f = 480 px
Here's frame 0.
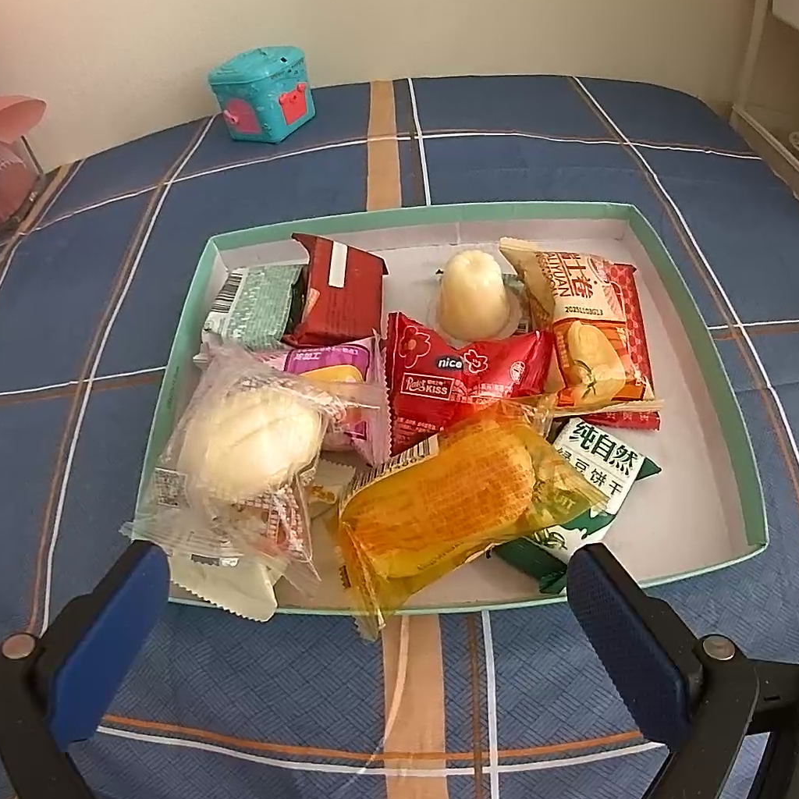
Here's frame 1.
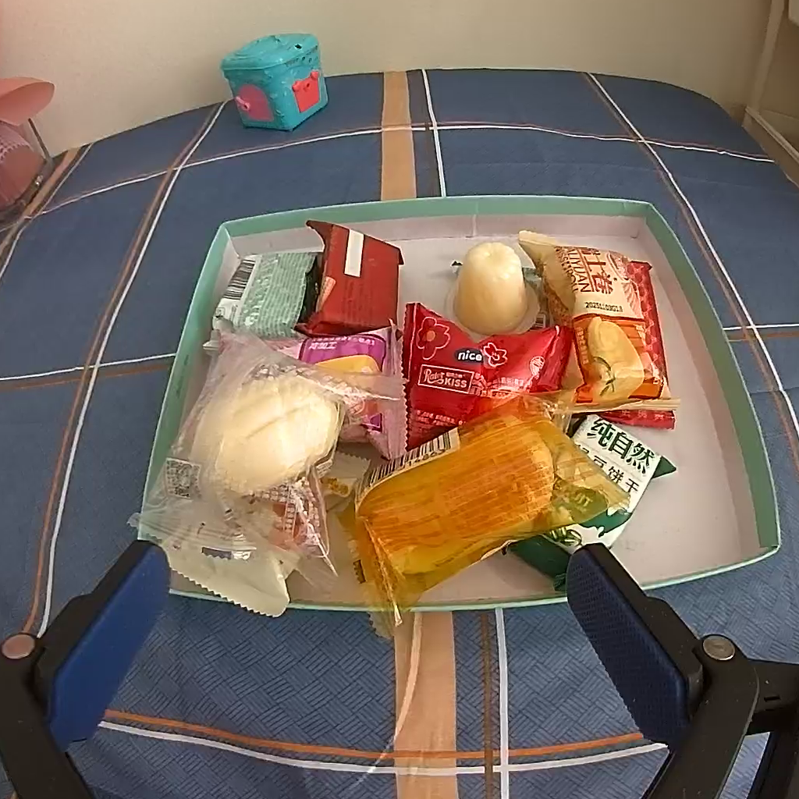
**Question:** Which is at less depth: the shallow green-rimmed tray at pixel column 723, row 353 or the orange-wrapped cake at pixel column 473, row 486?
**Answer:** orange-wrapped cake

